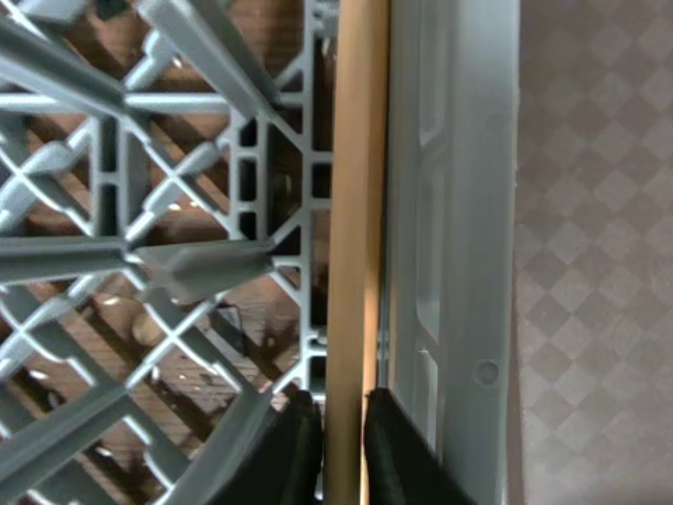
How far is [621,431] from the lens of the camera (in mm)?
168

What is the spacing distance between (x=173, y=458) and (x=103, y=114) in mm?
125

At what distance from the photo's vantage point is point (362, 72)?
0.088 metres

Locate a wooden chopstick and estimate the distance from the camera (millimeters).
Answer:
(356, 197), 88 millimeters

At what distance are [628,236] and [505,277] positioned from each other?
0.397 feet

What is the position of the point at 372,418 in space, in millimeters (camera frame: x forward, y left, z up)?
(79, -6, -29)

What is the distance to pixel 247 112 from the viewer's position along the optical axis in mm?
152

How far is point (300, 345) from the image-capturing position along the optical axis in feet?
0.525

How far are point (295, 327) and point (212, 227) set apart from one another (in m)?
0.047

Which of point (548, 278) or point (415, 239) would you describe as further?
point (548, 278)

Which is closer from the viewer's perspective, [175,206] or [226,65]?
[226,65]

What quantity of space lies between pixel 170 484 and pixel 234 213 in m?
0.098

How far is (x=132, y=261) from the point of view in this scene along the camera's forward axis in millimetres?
162

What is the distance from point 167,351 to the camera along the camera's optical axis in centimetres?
16.8

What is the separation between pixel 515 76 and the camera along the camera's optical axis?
7.2cm

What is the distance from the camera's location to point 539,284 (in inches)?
6.57

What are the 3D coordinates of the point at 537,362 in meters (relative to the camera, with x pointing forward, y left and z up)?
(0.168, -0.075, -0.041)

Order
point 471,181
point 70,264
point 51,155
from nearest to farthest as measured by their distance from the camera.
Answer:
point 471,181 < point 70,264 < point 51,155
